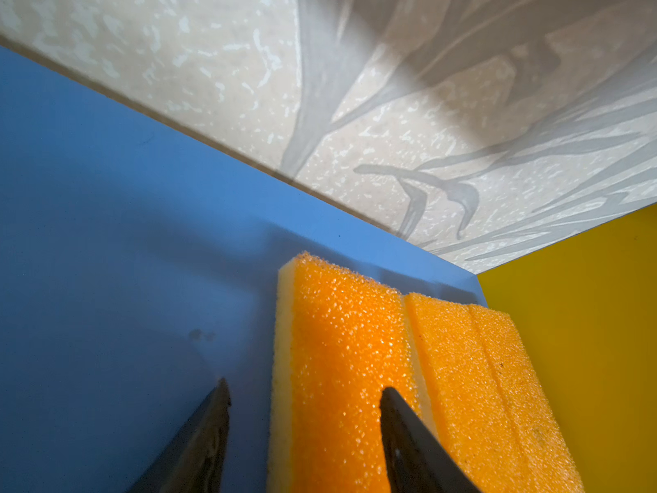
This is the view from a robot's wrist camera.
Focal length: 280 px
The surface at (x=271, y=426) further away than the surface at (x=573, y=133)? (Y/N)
N
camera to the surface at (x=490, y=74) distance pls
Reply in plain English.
Estimated at 22.4 centimetres.
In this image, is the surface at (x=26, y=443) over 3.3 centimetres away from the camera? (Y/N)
Y
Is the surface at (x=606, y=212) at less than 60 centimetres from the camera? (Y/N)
Y
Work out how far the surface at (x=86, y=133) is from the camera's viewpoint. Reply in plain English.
Roughly 10.4 centimetres.
